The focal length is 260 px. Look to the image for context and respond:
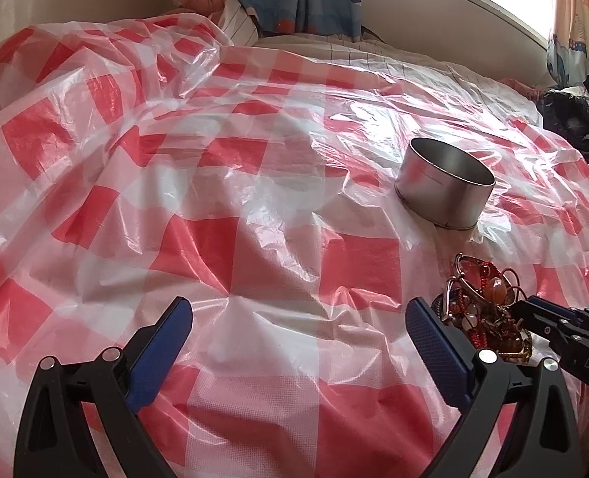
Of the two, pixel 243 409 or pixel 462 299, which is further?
pixel 462 299

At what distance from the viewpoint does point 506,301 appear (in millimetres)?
133

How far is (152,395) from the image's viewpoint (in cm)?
7.0

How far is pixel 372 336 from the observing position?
13.4 centimetres

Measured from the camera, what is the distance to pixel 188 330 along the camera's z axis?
107mm

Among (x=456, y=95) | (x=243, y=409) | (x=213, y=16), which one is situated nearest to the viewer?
(x=243, y=409)

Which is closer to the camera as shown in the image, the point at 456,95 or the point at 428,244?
the point at 428,244

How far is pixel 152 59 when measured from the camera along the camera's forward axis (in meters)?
0.301

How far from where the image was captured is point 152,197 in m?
0.185

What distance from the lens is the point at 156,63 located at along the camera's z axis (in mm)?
311

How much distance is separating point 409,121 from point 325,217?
28.4 cm

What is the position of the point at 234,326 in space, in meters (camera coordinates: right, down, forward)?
(-0.032, 0.047, 0.133)

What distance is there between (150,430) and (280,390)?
65 millimetres

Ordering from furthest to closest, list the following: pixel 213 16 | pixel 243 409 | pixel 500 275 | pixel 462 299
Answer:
pixel 213 16
pixel 500 275
pixel 462 299
pixel 243 409

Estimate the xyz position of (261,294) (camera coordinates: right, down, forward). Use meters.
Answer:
(-0.019, 0.032, 0.151)

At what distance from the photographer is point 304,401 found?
3.90 inches

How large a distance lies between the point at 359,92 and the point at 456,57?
2.756ft

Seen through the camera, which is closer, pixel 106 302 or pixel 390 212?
pixel 106 302

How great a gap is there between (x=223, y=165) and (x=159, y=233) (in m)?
0.086

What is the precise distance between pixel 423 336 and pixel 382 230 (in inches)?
4.13

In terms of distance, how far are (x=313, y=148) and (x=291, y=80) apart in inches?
12.55

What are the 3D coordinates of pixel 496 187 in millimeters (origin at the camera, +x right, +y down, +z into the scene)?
(256, -61, 258)

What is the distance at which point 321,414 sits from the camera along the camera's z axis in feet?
0.306
